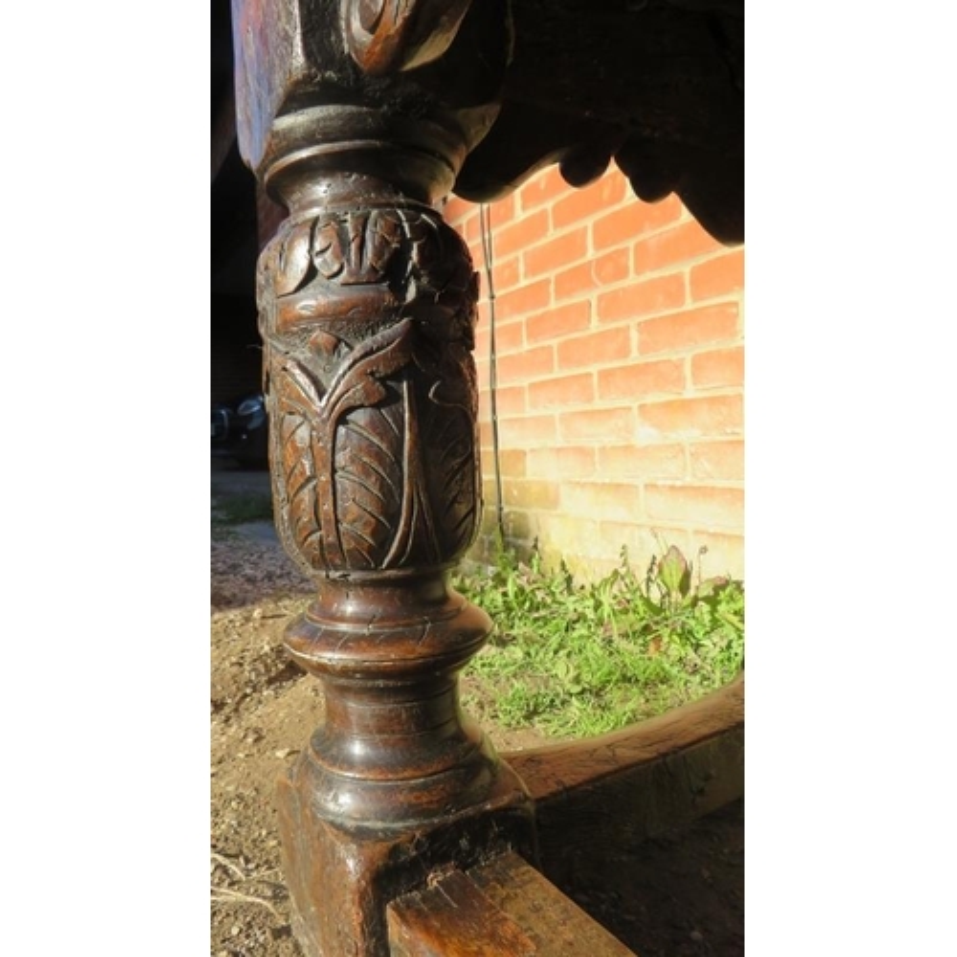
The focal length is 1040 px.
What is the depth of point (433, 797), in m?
0.916
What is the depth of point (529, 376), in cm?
209.1
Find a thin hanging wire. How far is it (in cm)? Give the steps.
Position in the image: (490, 353)
Edge pixels: (483, 203), (502, 544)
Size in the image = sqrt((502 - 483)^2 + (544 - 203)^2) = 342 px
True size ≈ 72.1 cm
Depth = focal length * true size / size in the image = 1040 * 72.1 / 342 = 219.3 cm
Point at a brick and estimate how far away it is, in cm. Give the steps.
Position in the image: (688, 328)
Edge pixels: (638, 339), (737, 318)
Size in the image = sqrt((737 - 638)^2 + (339 - 318)^2) = 101 px
True size ≈ 16.3 cm
Depth = focal length * true size / size in the image = 1040 * 16.3 / 101 = 167.8 cm
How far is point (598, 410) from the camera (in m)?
1.884
